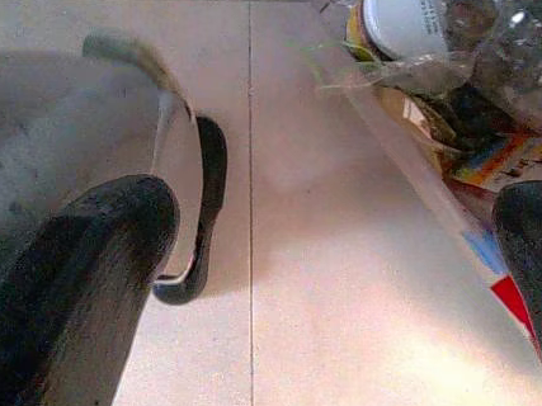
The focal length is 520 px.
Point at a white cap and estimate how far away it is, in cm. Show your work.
Position in the image: (399, 18)
Edge pixels: (363, 17), (430, 1)
Apparent size = √((430 − 363)² + (17 − 1)²) = 69 px
Real size ≈ 4.4 cm
Depth = focal length × real size ÷ apparent size = 520 × 4.4 ÷ 69 = 33.2 cm
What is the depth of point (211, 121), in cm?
56.1
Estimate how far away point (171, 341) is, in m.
0.565
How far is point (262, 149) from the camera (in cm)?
58.3
